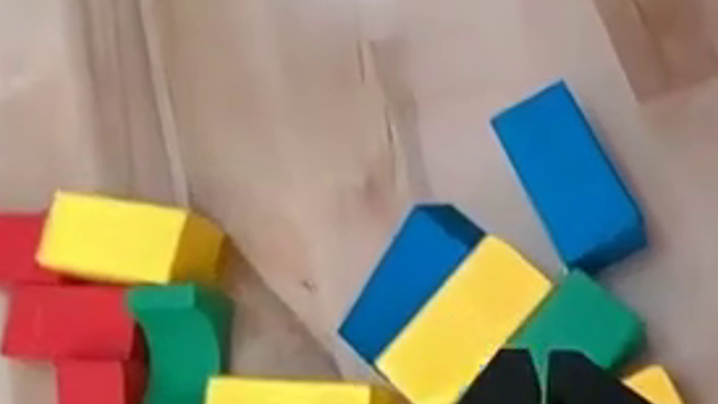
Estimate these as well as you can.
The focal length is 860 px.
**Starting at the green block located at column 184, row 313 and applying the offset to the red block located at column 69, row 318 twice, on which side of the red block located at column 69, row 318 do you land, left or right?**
left

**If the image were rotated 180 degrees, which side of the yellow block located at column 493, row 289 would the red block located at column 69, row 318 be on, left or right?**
right

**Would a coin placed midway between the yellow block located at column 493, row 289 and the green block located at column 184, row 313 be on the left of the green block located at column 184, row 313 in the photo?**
no

